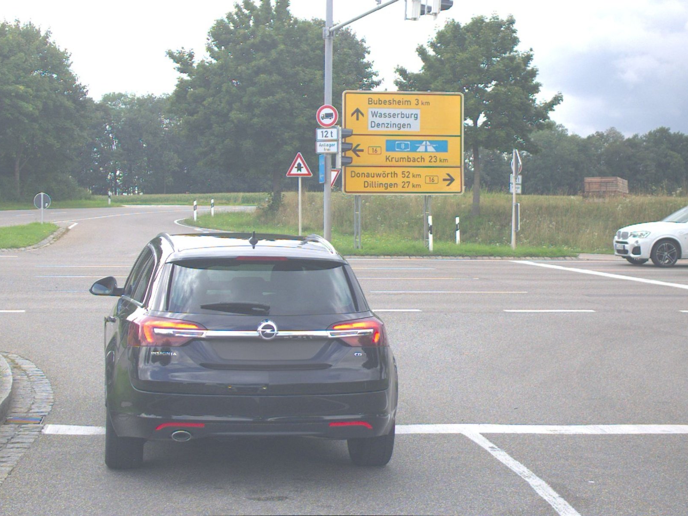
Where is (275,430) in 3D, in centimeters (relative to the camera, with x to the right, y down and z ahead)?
(-39, 97, 831)

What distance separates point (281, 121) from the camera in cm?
6812

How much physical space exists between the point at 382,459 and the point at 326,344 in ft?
2.99

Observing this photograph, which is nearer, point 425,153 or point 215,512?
point 215,512

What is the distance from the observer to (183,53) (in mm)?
70671

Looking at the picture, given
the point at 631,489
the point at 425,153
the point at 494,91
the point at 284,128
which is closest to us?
the point at 631,489

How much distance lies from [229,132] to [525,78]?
17011 millimetres

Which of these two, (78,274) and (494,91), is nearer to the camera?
(78,274)

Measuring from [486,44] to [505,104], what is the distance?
2569 mm

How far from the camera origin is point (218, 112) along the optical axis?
68962 millimetres

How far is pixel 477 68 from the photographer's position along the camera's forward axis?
5608cm

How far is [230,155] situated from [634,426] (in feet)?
190

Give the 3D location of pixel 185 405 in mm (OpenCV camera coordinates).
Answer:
(-896, 825, 8295)

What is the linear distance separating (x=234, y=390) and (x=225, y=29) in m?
64.5

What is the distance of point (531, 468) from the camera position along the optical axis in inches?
375

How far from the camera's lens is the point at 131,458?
341 inches

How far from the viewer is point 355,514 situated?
804 cm

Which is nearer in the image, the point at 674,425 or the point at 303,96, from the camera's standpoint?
the point at 674,425

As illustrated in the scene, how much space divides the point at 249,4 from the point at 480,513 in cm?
6474

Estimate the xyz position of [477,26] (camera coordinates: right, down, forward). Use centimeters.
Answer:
(521, -896, 5751)

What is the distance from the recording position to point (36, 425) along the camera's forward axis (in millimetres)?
11190

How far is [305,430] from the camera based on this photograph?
27.4ft

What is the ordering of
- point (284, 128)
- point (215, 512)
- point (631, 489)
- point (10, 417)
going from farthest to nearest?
point (284, 128), point (10, 417), point (631, 489), point (215, 512)
